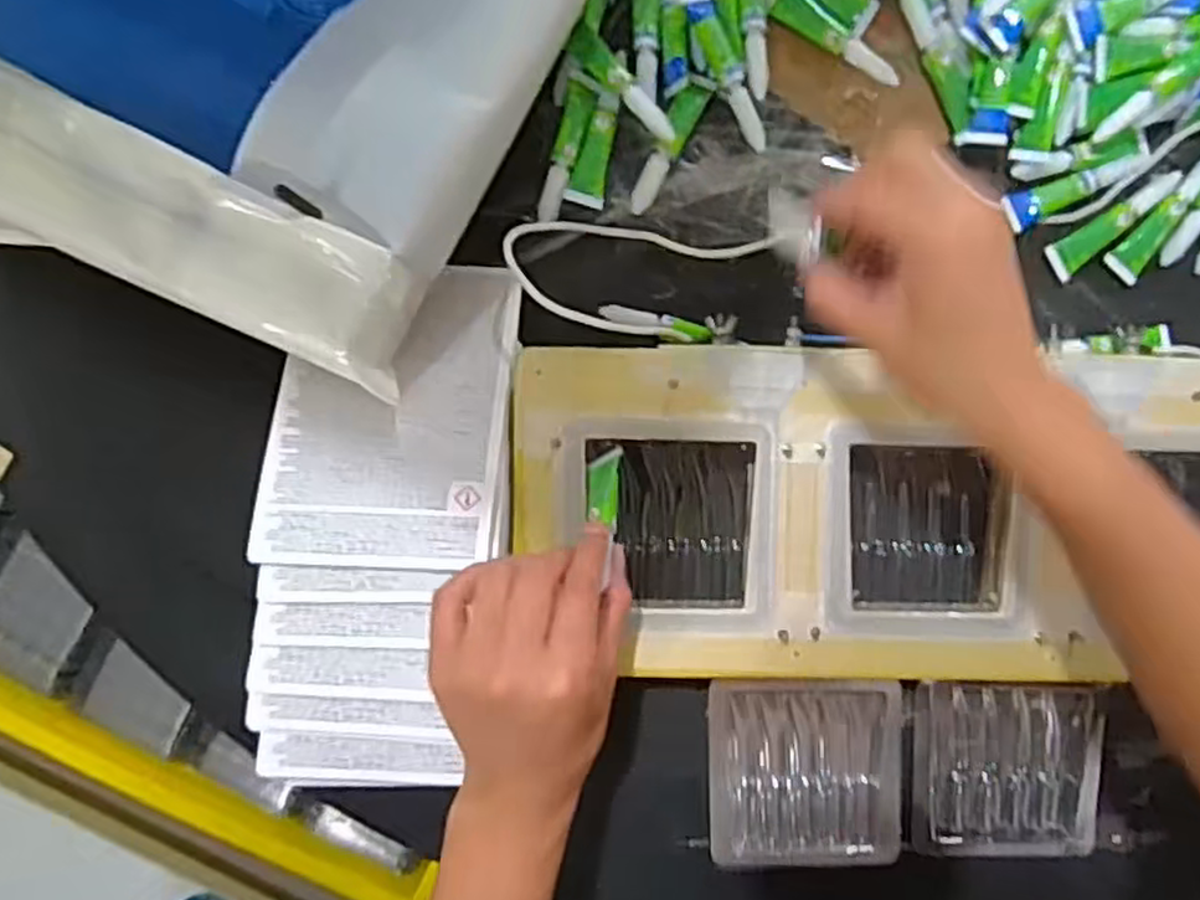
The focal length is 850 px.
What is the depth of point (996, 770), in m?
0.47
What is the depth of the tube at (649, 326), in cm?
45.7
